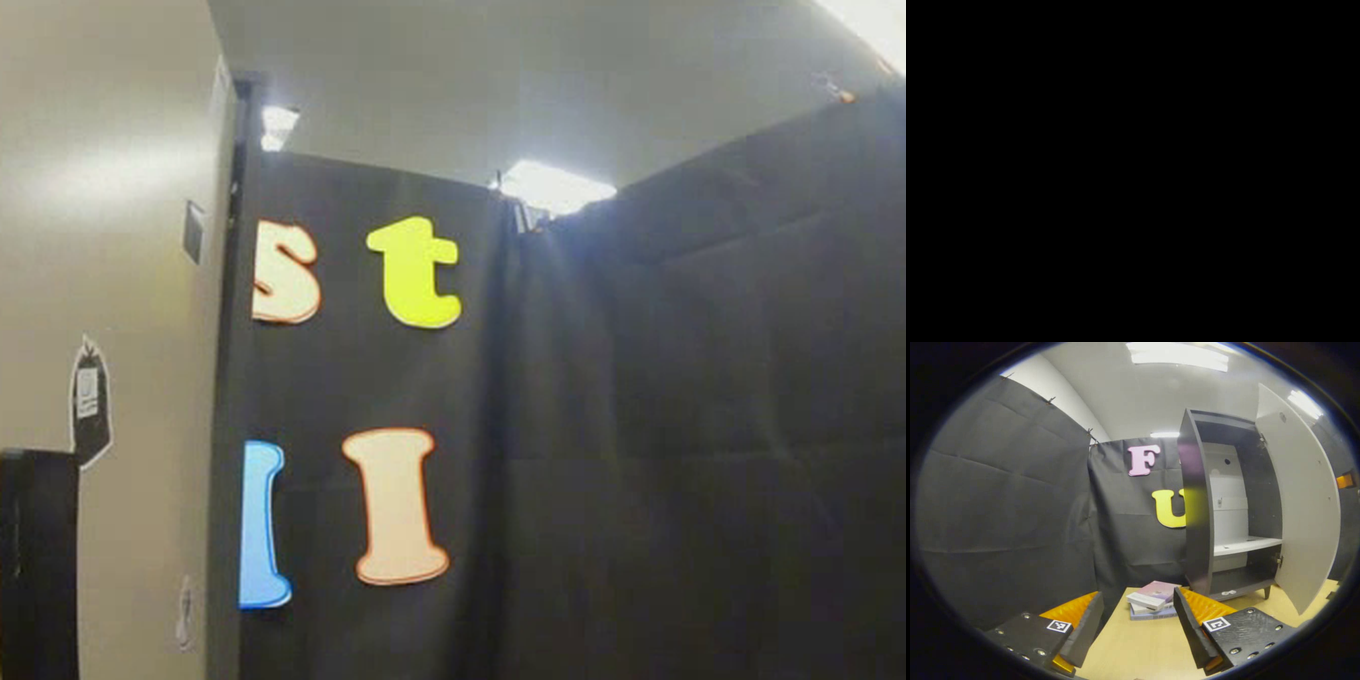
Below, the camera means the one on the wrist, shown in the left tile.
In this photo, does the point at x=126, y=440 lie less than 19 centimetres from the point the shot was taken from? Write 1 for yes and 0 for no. 0
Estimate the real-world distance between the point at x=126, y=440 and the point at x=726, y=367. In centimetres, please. 87.7
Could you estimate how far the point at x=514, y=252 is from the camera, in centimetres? 142.2
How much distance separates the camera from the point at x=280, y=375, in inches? 41.8
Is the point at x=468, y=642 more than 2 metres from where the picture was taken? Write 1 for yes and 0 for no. 0
